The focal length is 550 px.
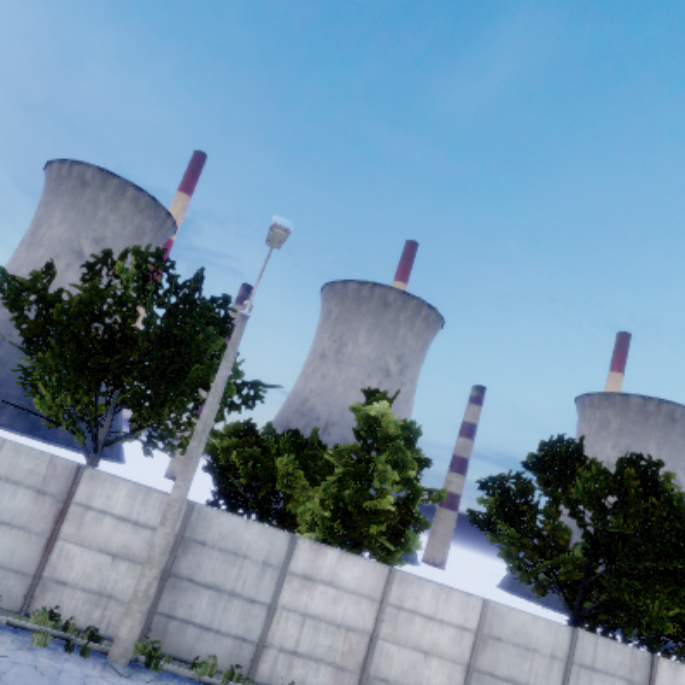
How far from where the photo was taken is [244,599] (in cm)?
1378

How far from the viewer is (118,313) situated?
45.9 feet

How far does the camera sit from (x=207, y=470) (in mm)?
19359

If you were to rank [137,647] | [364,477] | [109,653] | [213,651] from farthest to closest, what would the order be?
1. [364,477]
2. [213,651]
3. [137,647]
4. [109,653]

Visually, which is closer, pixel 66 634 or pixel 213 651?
pixel 66 634

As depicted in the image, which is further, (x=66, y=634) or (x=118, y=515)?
(x=118, y=515)

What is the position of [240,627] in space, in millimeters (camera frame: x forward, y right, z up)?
(13620, -2668, -7354)

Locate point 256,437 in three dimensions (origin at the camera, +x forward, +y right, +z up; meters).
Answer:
(20.68, -3.41, -3.73)

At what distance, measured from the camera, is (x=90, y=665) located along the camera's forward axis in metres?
11.0

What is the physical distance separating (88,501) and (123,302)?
5.13 meters

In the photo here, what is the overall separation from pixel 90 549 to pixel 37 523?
145 cm

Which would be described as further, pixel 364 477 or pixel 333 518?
pixel 364 477

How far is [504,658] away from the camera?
15580 millimetres

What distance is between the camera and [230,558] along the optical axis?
1388 cm

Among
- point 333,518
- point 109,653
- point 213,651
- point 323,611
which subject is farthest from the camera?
point 333,518

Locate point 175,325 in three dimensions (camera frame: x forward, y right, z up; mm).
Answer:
(16372, -5181, 438)

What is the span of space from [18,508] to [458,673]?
12373mm

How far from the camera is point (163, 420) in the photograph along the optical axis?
52.7ft

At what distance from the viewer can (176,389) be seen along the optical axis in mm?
18523

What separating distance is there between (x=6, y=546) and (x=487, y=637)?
1294 cm

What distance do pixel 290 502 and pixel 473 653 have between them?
6718mm

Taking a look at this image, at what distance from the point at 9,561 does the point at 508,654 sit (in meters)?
13.5

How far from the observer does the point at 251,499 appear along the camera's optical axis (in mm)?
19183
